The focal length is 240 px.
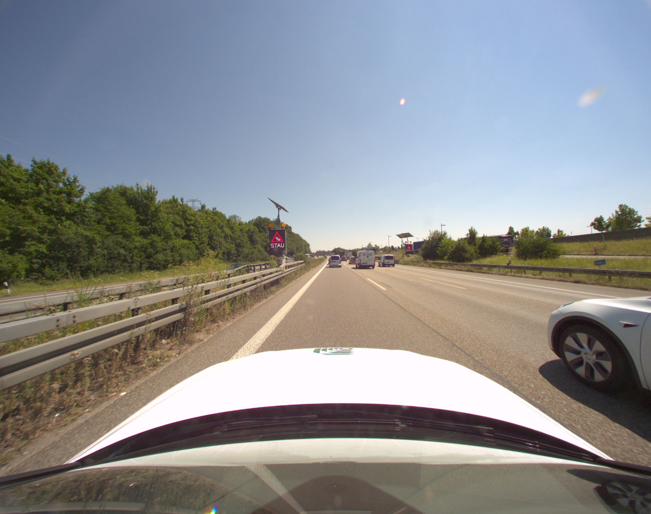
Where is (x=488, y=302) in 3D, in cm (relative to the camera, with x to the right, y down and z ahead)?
(522, 152, 800)

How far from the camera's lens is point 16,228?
21541 mm

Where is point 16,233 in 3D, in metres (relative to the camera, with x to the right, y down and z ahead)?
(-27.69, -1.90, 21.50)

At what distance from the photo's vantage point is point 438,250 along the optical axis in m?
41.6

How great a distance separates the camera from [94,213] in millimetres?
30153

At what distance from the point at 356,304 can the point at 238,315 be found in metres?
3.59

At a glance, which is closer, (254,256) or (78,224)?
(78,224)

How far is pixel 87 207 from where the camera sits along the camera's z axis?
1119 inches

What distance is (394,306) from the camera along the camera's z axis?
7579 millimetres

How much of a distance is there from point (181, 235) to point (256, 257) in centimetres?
3432

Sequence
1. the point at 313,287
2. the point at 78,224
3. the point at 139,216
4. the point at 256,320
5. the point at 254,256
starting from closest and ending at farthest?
the point at 256,320 → the point at 313,287 → the point at 78,224 → the point at 139,216 → the point at 254,256

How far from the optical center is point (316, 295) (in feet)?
33.1

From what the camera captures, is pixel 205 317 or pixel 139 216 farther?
pixel 139 216

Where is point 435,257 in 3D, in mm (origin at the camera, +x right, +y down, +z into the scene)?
(18734, 386, 43419)

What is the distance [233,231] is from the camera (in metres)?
67.9

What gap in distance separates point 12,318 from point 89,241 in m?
30.5

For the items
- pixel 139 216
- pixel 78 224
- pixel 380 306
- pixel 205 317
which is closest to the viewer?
pixel 205 317

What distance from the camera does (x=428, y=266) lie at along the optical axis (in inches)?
1321

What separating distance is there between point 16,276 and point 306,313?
92.8ft

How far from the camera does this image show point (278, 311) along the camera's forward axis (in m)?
7.07

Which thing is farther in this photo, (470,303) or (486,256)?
(486,256)

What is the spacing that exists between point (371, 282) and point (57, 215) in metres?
35.1

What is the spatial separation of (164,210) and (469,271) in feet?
153
